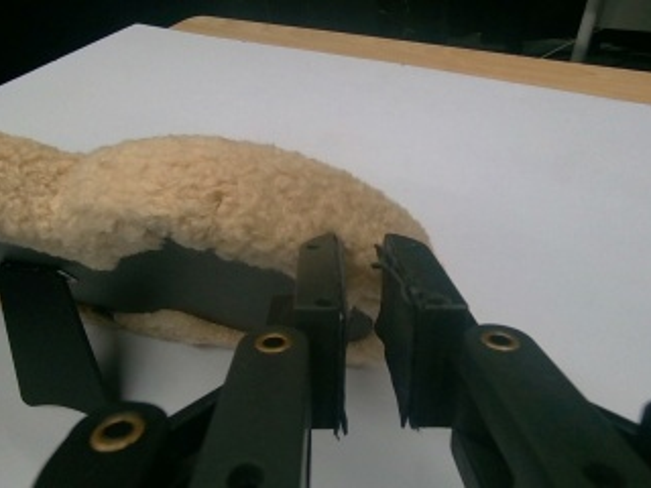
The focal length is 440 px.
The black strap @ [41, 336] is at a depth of 17.8 centimetres.
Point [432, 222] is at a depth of 26.6 centimetres.
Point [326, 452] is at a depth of 17.7 centimetres.
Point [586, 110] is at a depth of 33.7 centimetres.
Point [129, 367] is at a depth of 21.4 centimetres.
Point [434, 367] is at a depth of 8.0 centimetres.
